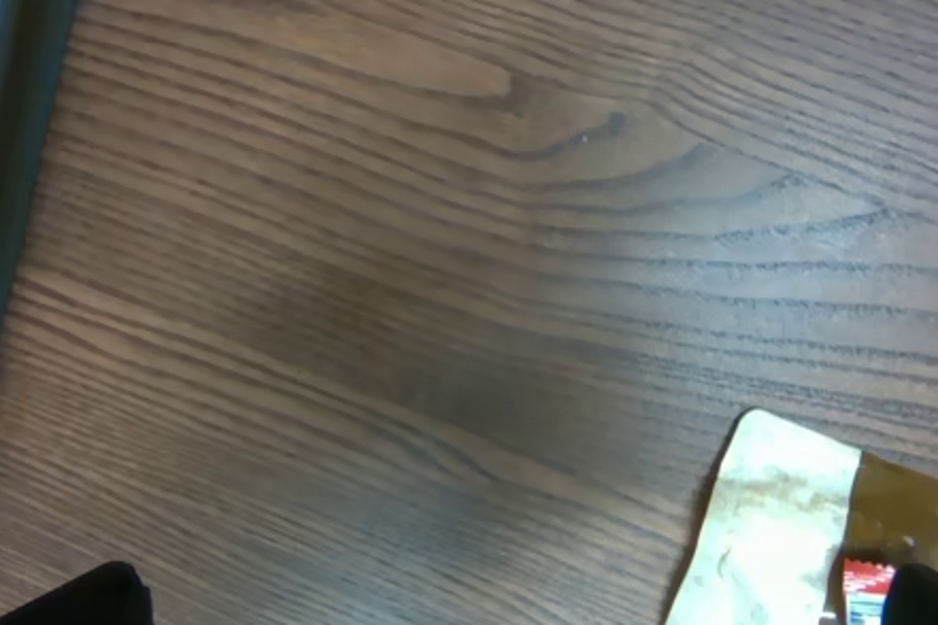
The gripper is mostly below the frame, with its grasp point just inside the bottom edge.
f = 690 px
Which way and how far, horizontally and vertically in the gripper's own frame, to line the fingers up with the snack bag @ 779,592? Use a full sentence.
In the gripper's own frame, pointing the fingers straight at the snack bag @ 779,592 calls for a shift of 9.8 cm right and 11.0 cm down.
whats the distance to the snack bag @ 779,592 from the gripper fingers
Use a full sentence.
Measured from the fingertips, the snack bag @ 779,592 is 18.5 cm away.
